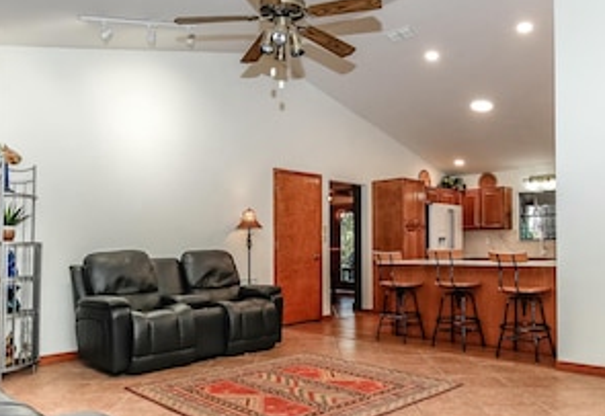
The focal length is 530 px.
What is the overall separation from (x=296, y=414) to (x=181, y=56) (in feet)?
14.1

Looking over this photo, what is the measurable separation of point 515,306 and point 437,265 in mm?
958

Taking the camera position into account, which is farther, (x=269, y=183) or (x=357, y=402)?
(x=269, y=183)

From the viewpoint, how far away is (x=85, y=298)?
4.83 meters

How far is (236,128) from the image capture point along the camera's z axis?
21.6 feet

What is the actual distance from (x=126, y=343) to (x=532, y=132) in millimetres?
5865

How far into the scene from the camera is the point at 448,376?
415 cm

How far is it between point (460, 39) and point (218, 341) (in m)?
3.97

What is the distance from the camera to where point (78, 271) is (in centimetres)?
503

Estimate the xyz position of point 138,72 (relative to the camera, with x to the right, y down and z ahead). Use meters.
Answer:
(-1.73, -1.42, 5.78)

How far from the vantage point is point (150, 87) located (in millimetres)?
5860

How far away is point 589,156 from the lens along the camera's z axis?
4108 millimetres

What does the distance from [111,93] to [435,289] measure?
4014 mm

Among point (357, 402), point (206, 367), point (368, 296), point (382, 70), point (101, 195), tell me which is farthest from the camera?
point (368, 296)

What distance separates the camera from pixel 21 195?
4775mm

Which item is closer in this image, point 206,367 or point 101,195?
point 206,367

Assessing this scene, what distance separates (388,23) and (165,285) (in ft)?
11.7

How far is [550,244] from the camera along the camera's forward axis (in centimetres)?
808

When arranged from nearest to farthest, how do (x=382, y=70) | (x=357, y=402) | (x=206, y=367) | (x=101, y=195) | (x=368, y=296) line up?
(x=357, y=402), (x=206, y=367), (x=101, y=195), (x=382, y=70), (x=368, y=296)

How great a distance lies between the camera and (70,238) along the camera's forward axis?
523 centimetres

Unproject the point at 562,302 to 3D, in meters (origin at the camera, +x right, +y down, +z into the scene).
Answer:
(2.12, 0.78, 4.20)

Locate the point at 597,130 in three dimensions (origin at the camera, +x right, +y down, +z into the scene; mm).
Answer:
(2305, -596, 4084)

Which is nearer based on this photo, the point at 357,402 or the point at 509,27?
the point at 357,402
